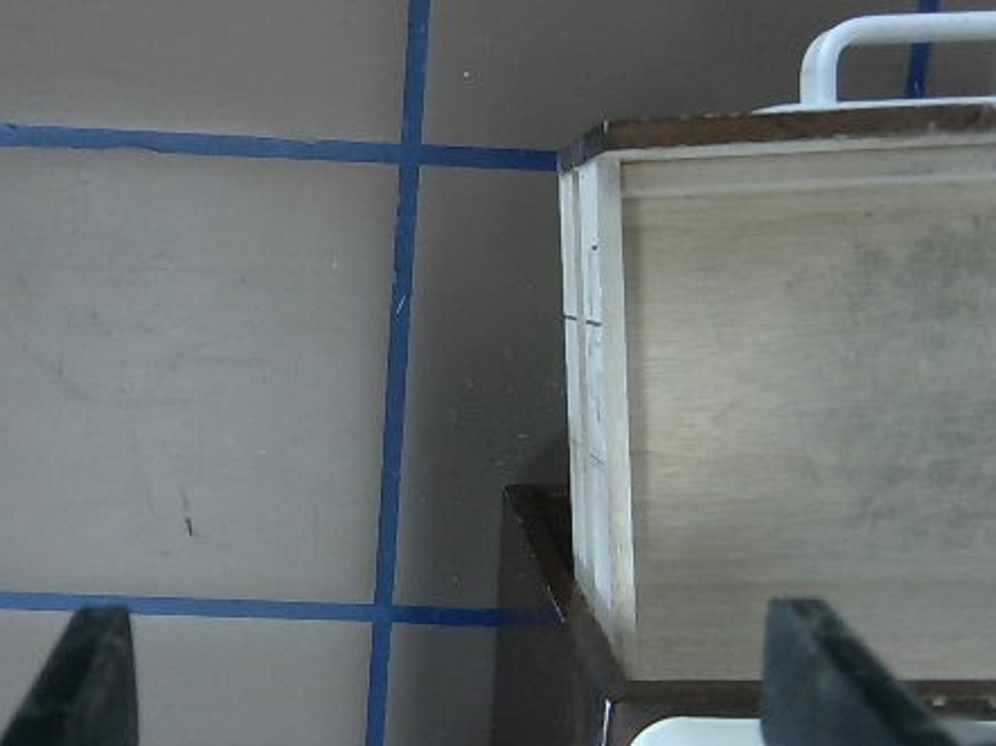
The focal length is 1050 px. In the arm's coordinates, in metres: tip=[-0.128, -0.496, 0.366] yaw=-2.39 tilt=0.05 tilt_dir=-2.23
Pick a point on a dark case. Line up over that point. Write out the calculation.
Dark case: at (537, 611)
Going straight down, the gripper lands at: (374, 291)
Error right in the picture ≈ 0.062 m
Error up in the picture ≈ -0.122 m
Picture right, in the arm's axes = (cos(yaw), sin(yaw)) = (cos(-2.39), sin(-2.39)) = (-0.731, -0.683)
Picture up, in the arm's axes = (-sin(yaw), cos(yaw)) = (0.683, -0.731)
Move = error right × picture right + error up × picture up = 0.062 × (-0.731, -0.683) + (-0.122) × (0.683, -0.731) = (-0.129, 0.047) m
Goal = tip + move = (-0.128, -0.496) + (-0.129, 0.047) = (-0.257, -0.449) m
Distance to move = √((-0.129)² + 0.047²) = 0.137 m
Lined up already (within 0.02 m)? 0.137 ≥ 0.02, so no
